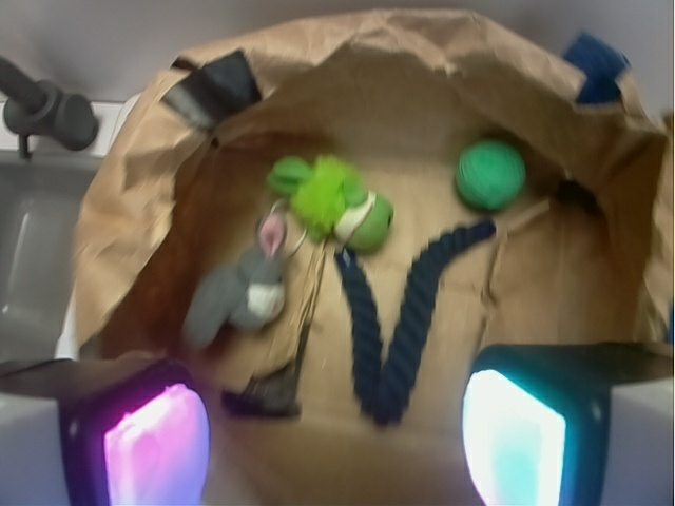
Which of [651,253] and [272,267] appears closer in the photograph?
[651,253]

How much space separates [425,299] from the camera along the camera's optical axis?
7.90 inches

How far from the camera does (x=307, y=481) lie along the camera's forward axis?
0.672 ft

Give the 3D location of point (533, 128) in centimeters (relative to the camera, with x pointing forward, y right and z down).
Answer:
(17.8, 11.3, -6.9)

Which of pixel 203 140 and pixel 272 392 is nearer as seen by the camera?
pixel 203 140

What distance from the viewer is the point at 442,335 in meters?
0.215

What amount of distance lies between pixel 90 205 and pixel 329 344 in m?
0.149

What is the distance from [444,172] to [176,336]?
0.209m

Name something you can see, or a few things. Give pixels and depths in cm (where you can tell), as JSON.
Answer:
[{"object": "dark blue rope", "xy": [415, 319]}, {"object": "green ball", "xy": [490, 174], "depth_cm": 20.3}]

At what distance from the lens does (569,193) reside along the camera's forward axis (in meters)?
0.214

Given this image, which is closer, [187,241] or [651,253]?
[651,253]

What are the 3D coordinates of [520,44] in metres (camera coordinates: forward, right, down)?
(0.145, 0.089, -0.095)

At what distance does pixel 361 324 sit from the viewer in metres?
0.209

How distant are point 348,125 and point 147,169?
0.138m

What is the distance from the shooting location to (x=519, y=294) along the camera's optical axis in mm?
214

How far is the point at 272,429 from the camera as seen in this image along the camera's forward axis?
212 millimetres

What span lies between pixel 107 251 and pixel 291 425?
5.84 inches

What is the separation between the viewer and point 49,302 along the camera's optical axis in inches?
13.24
